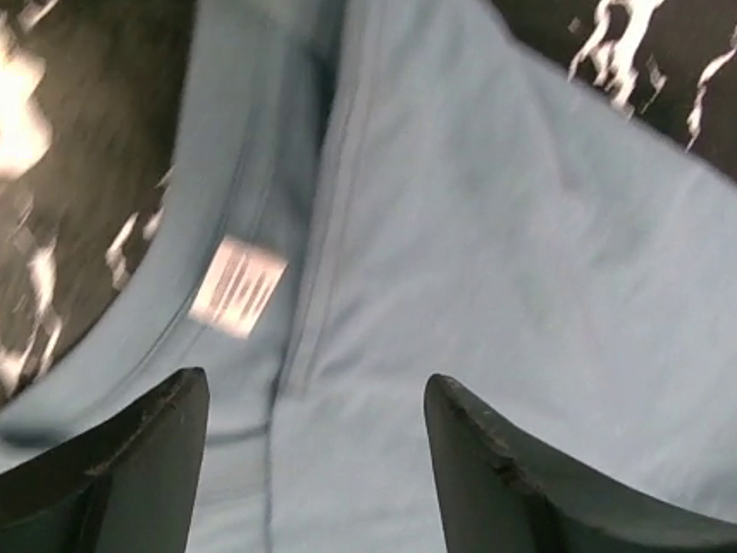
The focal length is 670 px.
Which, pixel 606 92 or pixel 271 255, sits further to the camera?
pixel 606 92

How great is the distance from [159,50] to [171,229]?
0.050 m

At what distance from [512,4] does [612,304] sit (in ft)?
0.362

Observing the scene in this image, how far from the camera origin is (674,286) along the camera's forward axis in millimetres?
254

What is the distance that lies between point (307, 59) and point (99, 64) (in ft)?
0.187

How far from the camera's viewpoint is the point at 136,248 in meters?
0.196

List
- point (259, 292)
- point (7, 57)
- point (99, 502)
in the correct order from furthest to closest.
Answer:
point (259, 292) > point (7, 57) > point (99, 502)

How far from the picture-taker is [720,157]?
244 mm

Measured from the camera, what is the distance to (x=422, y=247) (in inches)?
8.61

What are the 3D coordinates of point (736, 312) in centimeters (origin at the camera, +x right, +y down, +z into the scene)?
(14.1, 1.4, 26.6)

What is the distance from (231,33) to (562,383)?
167 mm

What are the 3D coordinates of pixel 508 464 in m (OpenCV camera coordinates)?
(0.020, 0.026, 0.095)

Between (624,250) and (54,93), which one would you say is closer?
(54,93)

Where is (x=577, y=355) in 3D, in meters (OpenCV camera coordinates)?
(0.076, 0.029, 0.251)

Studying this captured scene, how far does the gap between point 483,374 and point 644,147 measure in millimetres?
94

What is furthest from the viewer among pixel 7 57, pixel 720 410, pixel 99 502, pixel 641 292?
pixel 720 410

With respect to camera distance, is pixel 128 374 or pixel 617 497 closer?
pixel 617 497

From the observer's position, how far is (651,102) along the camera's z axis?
0.230 m

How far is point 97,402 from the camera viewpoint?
0.206 meters

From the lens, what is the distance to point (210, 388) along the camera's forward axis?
8.47 inches

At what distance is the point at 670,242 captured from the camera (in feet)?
0.808

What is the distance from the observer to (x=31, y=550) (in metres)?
0.061
